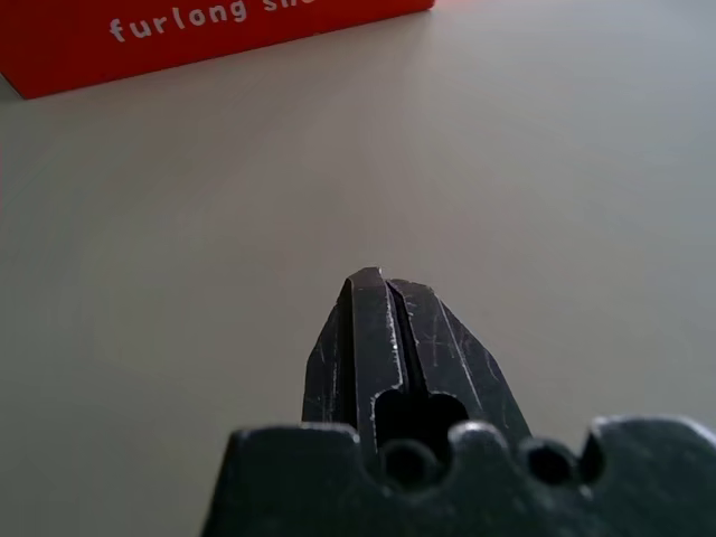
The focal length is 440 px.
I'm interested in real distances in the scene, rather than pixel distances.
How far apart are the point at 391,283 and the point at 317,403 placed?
0.099 ft

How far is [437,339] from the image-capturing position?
0.233 ft

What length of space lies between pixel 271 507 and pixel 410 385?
27 millimetres

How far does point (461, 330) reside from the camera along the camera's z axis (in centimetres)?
7.5

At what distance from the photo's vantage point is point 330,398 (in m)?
0.063

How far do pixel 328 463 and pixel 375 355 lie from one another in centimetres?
2.0

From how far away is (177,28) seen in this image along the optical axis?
0.207 m

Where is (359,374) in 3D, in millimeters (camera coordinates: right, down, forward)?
(1, 15, 64)

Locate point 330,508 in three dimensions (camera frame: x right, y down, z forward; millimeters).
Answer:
(-2, 25, 46)

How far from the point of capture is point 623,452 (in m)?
0.048

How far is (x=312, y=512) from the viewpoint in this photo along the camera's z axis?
0.046 metres

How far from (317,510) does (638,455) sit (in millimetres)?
35

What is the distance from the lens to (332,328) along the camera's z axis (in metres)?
0.075

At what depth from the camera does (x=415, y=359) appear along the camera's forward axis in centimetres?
6.8

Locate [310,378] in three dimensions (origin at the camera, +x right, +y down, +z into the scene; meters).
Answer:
(-0.006, 0.017, 0.068)

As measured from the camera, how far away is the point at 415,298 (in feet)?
0.263
